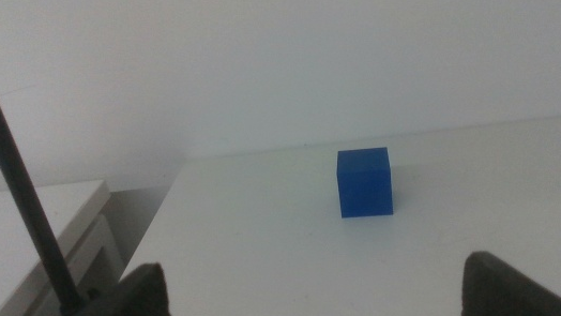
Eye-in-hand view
| the surface at (468, 139) → the surface at (287, 84) length (centimeters) | 23.8 |
| farther target (the thin dark rod, the surface at (330, 41)) | surface at (330, 41) |
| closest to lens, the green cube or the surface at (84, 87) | not in this picture |
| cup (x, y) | no cup in view |
